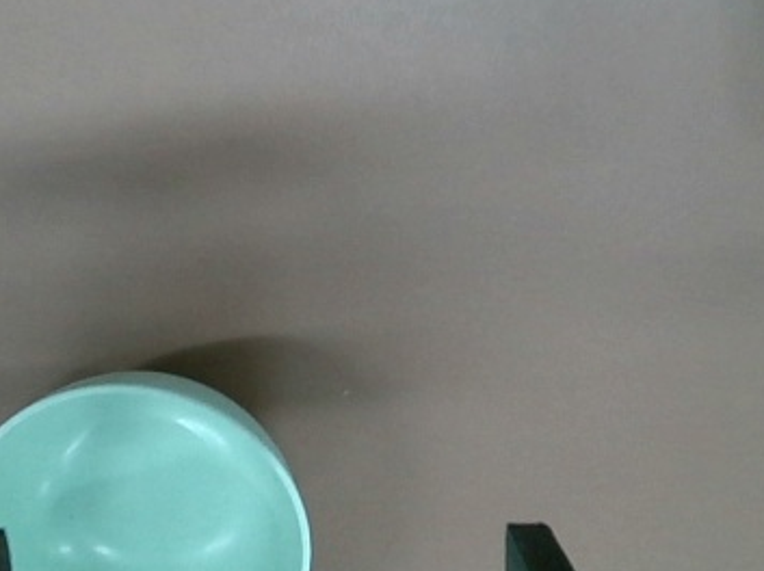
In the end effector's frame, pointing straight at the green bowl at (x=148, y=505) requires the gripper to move down.
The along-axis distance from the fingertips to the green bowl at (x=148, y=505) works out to 0.19 metres.
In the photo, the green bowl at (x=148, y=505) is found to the left of the gripper.
